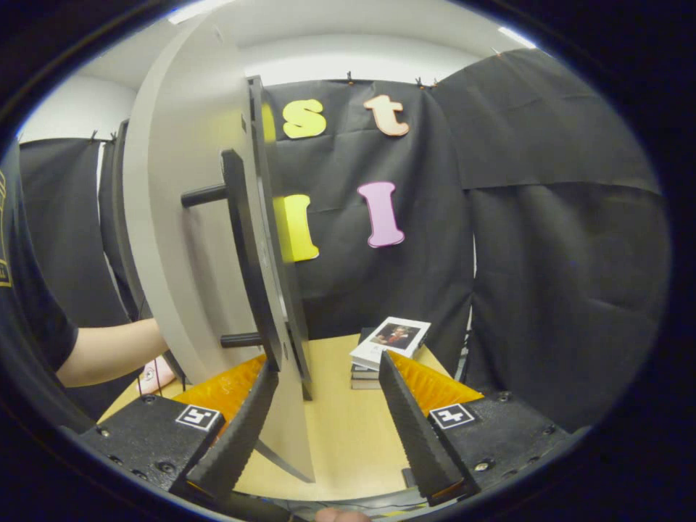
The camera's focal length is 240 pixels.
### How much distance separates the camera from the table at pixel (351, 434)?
It's roughly 40.6 cm from the lens.

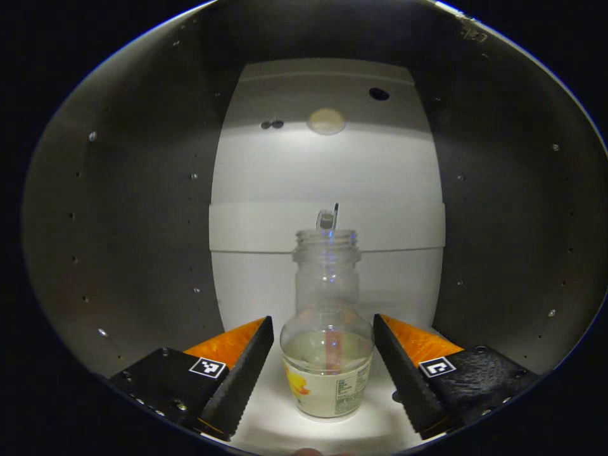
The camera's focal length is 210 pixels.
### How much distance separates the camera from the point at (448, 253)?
It's roughly 21.7 cm from the lens.

